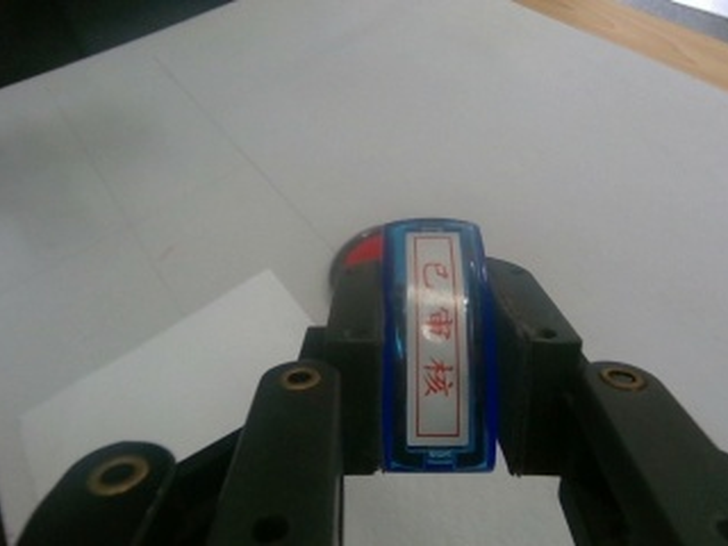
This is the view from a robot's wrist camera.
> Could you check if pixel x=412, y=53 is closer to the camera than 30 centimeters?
no
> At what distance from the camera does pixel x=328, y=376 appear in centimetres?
approximately 7 centimeters
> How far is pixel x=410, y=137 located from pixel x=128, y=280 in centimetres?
approximately 21 centimeters
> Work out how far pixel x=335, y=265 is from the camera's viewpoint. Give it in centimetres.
approximately 28 centimeters
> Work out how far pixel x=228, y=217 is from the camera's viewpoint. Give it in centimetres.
approximately 33 centimeters
